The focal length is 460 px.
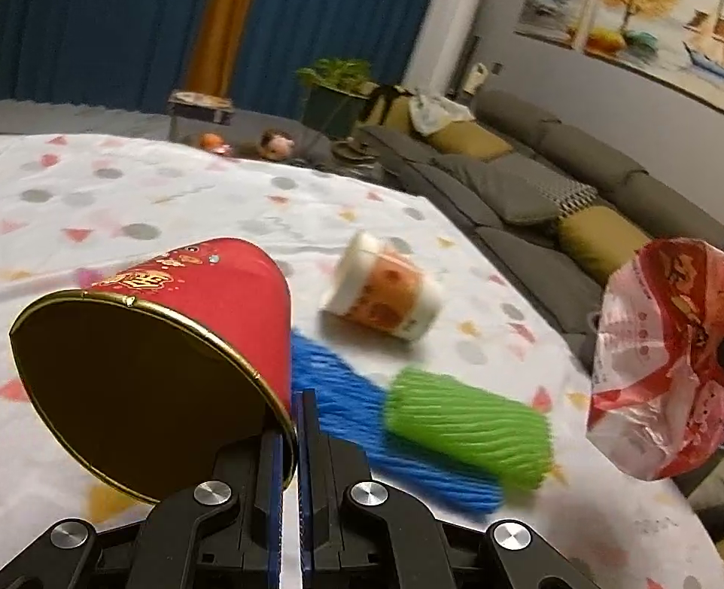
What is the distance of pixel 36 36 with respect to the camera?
82.36 inches

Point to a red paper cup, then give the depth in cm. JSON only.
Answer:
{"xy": [161, 355], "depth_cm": 14.2}

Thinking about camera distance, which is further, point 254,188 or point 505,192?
point 505,192

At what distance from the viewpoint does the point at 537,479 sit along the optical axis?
0.263 m

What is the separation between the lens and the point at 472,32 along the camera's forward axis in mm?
3181

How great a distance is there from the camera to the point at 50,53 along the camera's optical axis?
2210 mm

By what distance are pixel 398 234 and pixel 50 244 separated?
1.293 ft

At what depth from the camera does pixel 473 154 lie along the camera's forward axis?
2418 millimetres

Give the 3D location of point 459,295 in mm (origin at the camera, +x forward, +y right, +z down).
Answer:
(488, 105, 1)

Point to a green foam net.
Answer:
[469, 426]

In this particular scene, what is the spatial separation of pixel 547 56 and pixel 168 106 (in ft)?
7.821

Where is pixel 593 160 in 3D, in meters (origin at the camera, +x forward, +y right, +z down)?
(2.085, 1.216, -0.675)

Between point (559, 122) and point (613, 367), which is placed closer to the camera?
point (613, 367)

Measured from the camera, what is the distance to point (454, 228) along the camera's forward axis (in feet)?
2.205

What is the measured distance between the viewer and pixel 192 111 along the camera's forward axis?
1.560 metres

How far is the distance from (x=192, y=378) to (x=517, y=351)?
36.1 cm

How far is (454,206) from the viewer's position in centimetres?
186.7

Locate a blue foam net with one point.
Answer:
(372, 437)

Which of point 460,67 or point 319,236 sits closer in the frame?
point 319,236

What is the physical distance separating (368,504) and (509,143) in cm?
285.6
